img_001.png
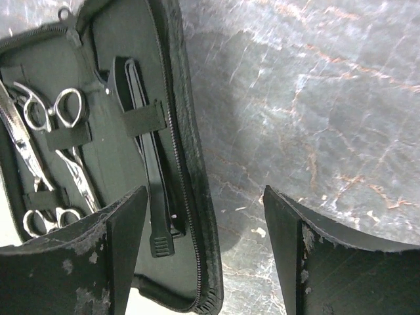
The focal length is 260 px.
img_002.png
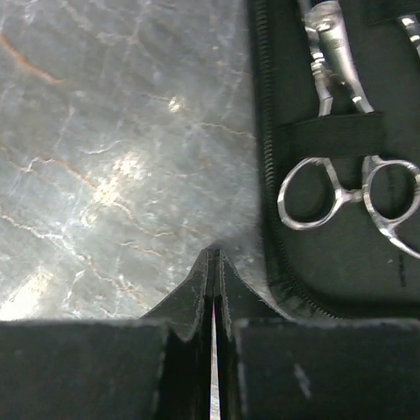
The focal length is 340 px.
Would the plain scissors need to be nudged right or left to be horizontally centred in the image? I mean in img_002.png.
left
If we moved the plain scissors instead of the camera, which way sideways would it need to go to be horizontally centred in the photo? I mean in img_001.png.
right
